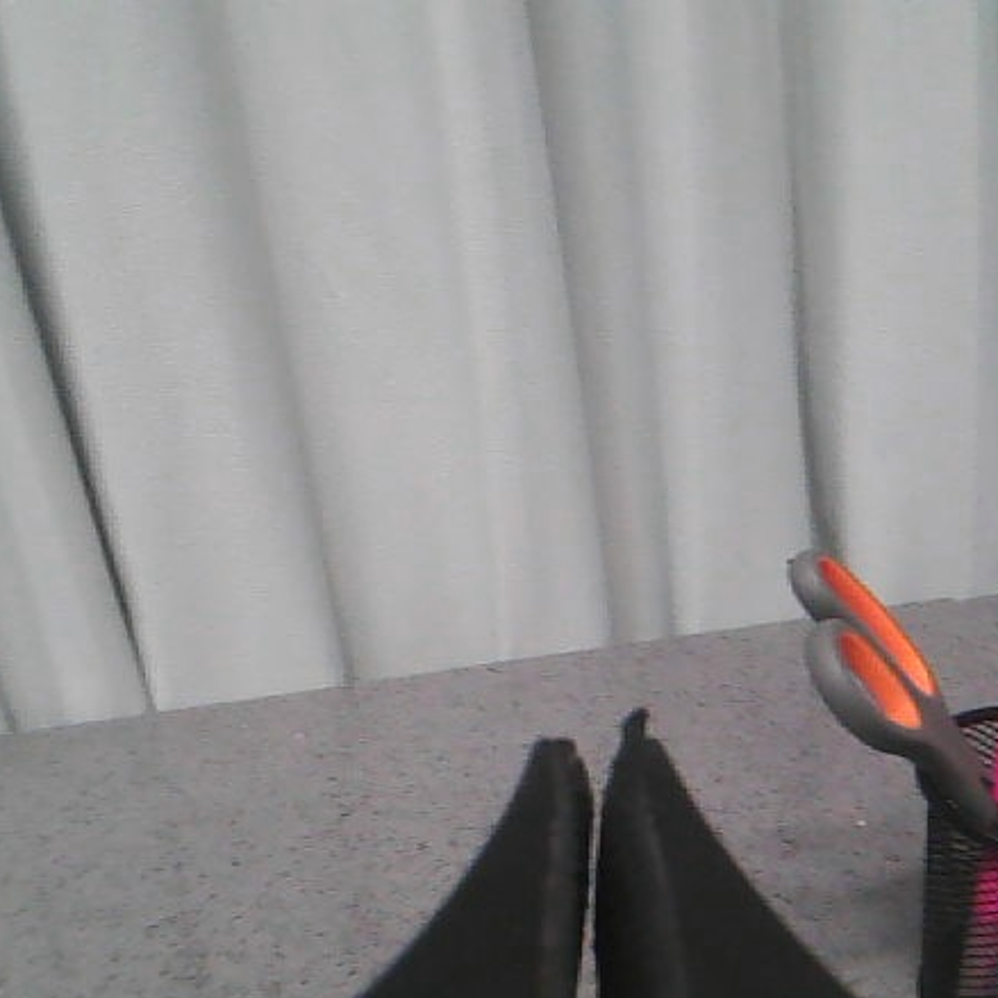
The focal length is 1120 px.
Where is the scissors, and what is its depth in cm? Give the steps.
Position in the image: (871, 671)
Endpoints: (791, 560), (978, 828)
Apparent span = sqrt((978 - 791)^2 + (828 - 560)^2) = 327 px
Physical span: about 10.2 cm
Depth = focal length * physical span / apparent span = 1120 * 10.2 / 327 = 34.9 cm
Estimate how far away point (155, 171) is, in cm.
52.7
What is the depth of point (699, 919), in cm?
7.9
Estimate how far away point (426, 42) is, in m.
0.548
